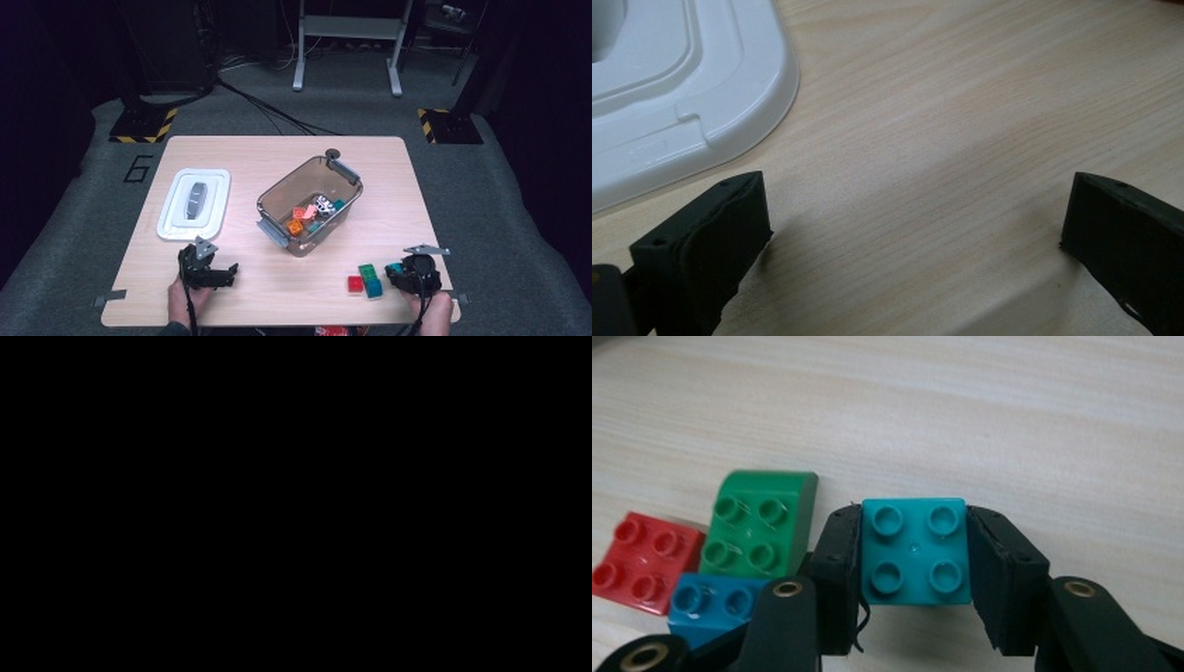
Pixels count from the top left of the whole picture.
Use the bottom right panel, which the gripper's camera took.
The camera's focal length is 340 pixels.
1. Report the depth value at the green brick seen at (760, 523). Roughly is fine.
0.12 meters
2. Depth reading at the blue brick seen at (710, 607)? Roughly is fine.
0.11 meters
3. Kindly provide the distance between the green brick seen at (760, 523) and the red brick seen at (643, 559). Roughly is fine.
0.04 meters
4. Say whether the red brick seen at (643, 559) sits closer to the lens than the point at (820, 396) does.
yes
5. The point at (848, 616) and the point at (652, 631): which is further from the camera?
the point at (652, 631)
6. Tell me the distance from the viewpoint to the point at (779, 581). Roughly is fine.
0.07 meters
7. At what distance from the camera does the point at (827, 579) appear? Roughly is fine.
0.07 meters
